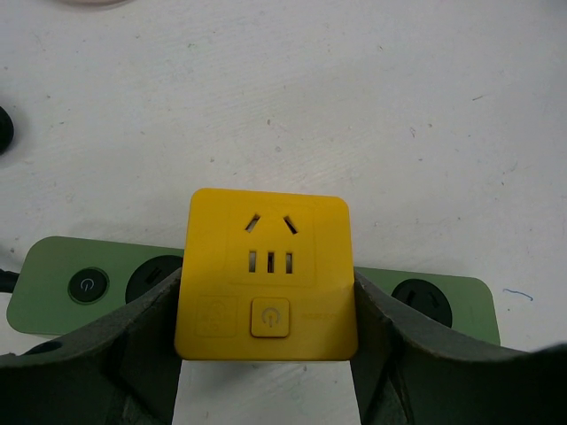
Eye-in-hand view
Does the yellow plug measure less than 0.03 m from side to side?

No

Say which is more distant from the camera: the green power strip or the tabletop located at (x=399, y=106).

The tabletop

